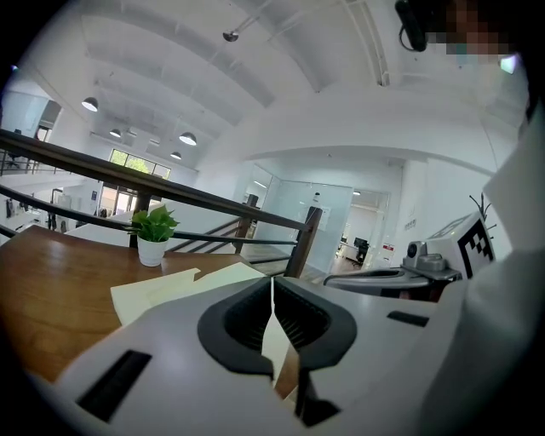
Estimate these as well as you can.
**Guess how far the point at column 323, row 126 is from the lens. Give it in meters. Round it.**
1.72 meters

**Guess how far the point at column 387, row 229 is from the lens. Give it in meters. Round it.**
2.28 meters

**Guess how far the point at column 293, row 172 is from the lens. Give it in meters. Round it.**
4.15 meters

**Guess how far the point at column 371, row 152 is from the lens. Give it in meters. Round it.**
1.32 meters

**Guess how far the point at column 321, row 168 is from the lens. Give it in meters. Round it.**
3.57 meters

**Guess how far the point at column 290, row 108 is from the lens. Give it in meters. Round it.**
2.28 meters

